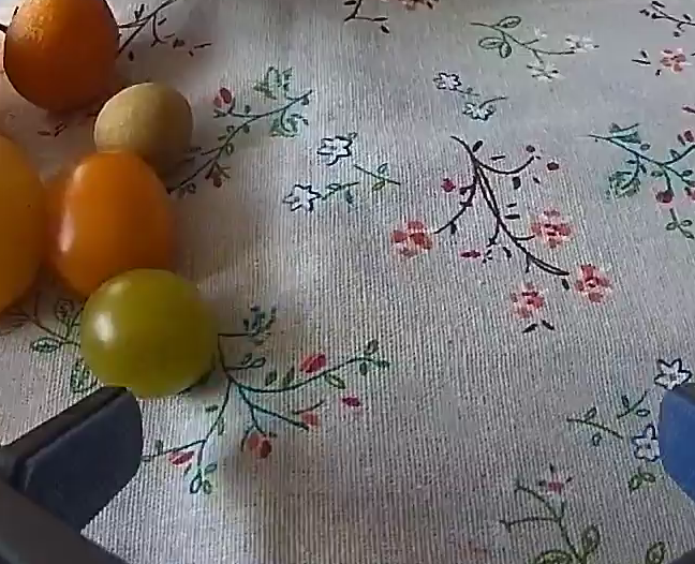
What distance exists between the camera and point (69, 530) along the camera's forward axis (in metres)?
0.07

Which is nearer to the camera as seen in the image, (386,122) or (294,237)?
(294,237)

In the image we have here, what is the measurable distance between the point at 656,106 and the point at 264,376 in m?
0.14

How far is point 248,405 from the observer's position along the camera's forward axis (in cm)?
16.7

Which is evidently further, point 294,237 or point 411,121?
point 411,121

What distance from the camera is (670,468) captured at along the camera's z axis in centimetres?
12.4

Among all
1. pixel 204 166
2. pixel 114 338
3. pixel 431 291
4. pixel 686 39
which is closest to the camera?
pixel 114 338

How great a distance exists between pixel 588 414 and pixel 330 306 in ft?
0.20

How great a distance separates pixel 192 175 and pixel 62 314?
52 millimetres

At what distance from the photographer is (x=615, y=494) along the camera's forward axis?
0.508 ft

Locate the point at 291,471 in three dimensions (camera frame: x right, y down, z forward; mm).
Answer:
(-12, 38, 158)

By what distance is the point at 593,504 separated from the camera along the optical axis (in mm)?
154

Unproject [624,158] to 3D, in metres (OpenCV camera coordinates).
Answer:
(0.076, -0.033, 0.208)

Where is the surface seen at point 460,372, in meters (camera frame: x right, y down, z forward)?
(0.024, 0.020, 0.172)

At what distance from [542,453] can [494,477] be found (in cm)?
1.2

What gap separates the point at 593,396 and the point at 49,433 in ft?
0.38

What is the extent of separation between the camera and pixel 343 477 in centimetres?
15.7

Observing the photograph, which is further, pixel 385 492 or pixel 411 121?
pixel 411 121

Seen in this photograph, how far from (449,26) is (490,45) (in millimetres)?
15

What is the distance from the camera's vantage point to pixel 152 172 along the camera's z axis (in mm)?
184

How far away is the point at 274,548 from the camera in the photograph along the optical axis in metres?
0.15

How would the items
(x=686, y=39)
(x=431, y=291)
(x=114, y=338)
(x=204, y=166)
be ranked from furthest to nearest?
(x=686, y=39) → (x=204, y=166) → (x=431, y=291) → (x=114, y=338)

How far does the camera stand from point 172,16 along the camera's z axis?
0.799ft
